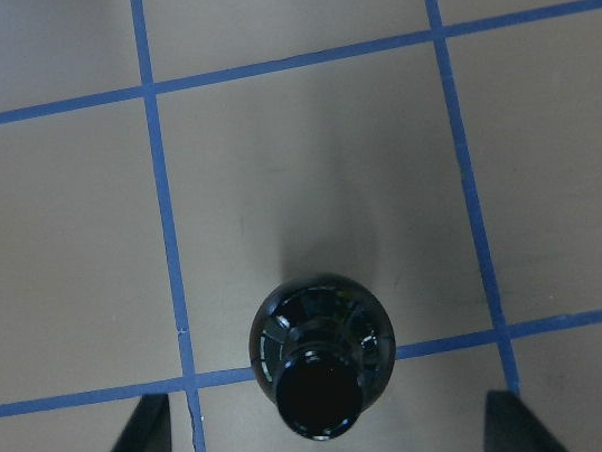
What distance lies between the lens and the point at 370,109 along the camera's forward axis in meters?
0.42

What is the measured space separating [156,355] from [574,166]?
0.36 m

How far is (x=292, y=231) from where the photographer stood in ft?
1.35

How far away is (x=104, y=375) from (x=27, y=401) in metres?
0.07

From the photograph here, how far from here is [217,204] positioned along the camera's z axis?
0.42m

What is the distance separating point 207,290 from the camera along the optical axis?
411 mm

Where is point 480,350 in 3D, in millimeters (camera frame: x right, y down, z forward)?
(136, 95, 400)

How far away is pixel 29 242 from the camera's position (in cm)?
41.9

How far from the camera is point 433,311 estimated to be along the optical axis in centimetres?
40.3

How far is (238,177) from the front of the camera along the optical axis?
41.6cm

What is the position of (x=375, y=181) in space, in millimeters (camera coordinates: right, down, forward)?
(59, -35, 412)

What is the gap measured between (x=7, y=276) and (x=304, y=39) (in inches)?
12.29

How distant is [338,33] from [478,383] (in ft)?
0.97

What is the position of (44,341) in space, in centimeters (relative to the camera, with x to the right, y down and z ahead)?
(-20.7, 9.4, 41.3)

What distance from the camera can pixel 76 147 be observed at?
423 mm

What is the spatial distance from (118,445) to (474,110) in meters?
0.37

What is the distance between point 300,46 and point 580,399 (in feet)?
1.14

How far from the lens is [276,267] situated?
0.41 meters
